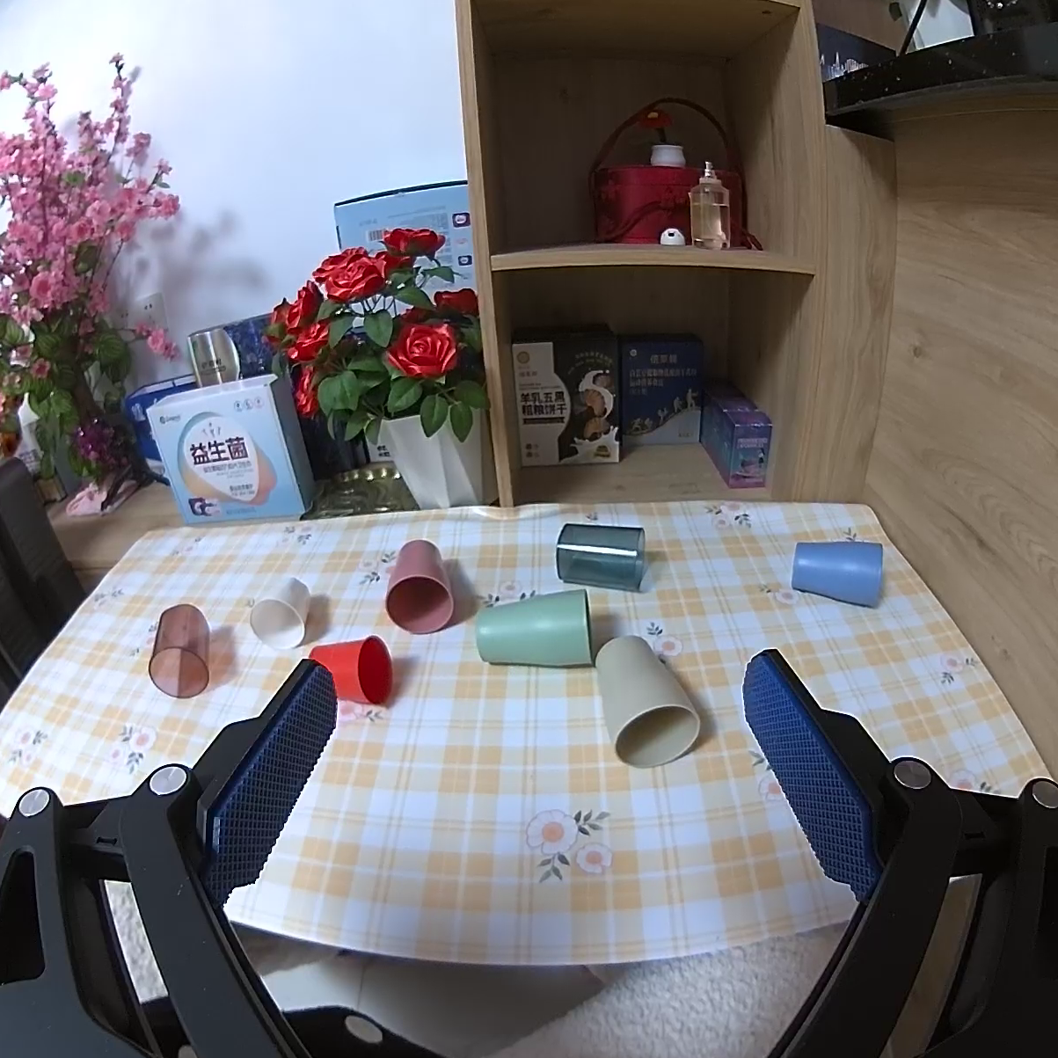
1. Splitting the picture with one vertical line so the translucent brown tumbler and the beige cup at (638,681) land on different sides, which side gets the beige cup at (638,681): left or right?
right
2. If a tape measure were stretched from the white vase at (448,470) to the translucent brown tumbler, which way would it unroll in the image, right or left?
left
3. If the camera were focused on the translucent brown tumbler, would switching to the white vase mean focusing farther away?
yes
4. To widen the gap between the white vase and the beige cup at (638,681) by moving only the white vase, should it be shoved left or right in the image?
left
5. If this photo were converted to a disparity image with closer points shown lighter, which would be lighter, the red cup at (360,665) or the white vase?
the red cup
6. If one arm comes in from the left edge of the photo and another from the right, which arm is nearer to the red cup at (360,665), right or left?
left
